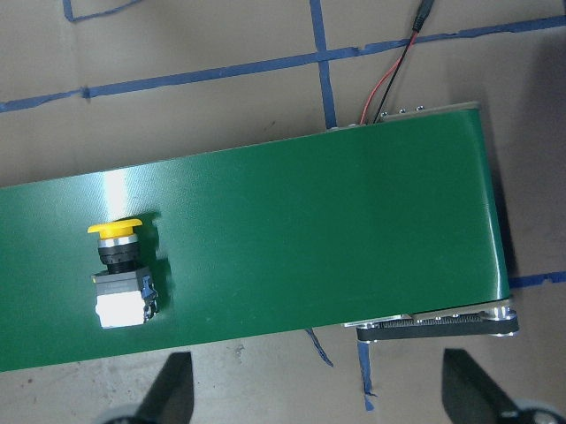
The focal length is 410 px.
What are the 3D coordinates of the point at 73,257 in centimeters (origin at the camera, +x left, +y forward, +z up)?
(17.2, 33.6, -3.7)

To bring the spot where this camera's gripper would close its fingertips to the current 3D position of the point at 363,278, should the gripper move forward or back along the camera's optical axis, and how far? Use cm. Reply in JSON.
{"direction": "forward", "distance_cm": 16.2}

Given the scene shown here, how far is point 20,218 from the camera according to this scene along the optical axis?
33.8cm

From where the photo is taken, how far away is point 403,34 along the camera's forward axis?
39.5cm

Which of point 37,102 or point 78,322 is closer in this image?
point 78,322

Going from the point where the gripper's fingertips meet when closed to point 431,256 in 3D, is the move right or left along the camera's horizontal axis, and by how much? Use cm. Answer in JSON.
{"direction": "right", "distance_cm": 10.2}

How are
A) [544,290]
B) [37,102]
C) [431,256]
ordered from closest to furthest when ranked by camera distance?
[431,256], [544,290], [37,102]

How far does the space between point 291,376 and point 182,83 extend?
1.001 feet

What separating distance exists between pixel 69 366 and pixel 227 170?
263 millimetres

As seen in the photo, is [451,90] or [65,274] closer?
[65,274]

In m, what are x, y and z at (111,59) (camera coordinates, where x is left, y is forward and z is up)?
(0.172, 0.408, 0.152)

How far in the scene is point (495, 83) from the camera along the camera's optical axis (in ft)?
1.279

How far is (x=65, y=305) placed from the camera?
335 mm

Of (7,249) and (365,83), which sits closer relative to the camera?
(7,249)

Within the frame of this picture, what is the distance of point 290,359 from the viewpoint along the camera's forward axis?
15.61 inches

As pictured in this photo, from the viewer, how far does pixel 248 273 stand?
327 millimetres

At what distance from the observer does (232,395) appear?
0.399m

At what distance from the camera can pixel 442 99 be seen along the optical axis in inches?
15.43

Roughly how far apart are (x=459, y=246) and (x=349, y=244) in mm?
85

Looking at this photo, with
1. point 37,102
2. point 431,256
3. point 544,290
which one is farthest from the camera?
point 37,102

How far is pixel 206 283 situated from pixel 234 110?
0.568 ft

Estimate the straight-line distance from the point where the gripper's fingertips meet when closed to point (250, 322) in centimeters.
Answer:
17.2

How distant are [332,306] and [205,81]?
0.246 metres

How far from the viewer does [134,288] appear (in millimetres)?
311

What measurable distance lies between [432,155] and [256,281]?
170mm

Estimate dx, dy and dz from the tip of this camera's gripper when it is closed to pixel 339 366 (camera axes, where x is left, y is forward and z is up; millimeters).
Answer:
(-40, 234, -90)

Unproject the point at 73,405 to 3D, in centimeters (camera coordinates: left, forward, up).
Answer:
(20.9, 40.5, -19.2)
